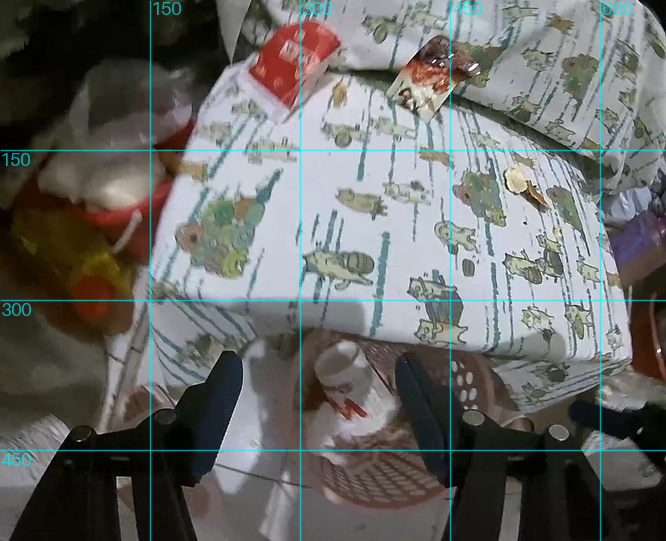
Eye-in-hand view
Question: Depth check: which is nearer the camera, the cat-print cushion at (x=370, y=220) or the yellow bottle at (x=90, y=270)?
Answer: The cat-print cushion

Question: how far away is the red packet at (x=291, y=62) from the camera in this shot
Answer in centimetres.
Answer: About 28.4 cm

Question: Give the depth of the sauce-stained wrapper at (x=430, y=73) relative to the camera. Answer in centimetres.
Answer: About 31.1 cm

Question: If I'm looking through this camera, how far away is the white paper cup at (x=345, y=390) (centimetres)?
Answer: About 33.0 cm

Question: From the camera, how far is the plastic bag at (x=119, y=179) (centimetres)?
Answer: About 31.4 cm

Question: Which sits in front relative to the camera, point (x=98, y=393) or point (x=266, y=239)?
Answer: Point (x=266, y=239)

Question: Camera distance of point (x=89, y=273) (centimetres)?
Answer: About 35.9 cm

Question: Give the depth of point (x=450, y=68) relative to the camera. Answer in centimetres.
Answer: About 29.8 cm

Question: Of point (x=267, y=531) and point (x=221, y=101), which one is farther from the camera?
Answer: Point (x=267, y=531)

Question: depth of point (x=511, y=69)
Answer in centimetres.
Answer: About 28.6 cm

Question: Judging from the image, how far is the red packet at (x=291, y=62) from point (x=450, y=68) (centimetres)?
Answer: About 19.0 cm

